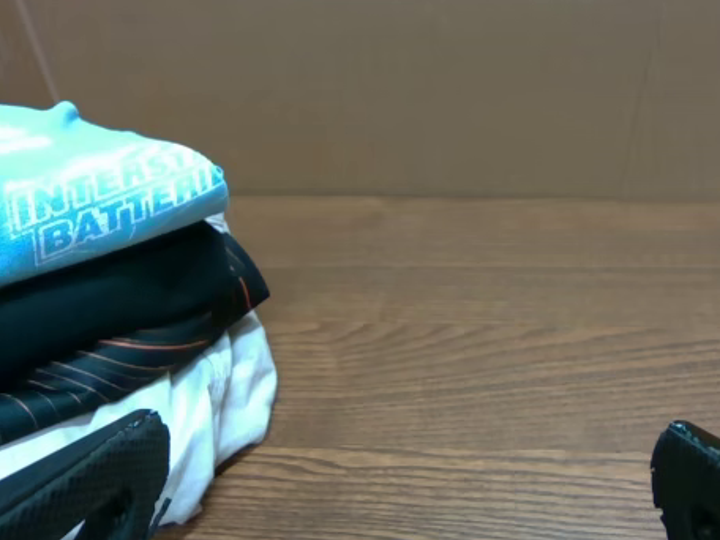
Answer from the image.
What's the distance from the claw tips to the cream folded garment at (232, 392)?
(A) 53 cm (B) 24 cm (C) 79 cm (D) 36 cm
(B)
What's the distance from the claw tips to the folded black garment at (67, 315)?
(A) 21 cm (B) 35 cm (C) 92 cm (D) 56 cm
(A)
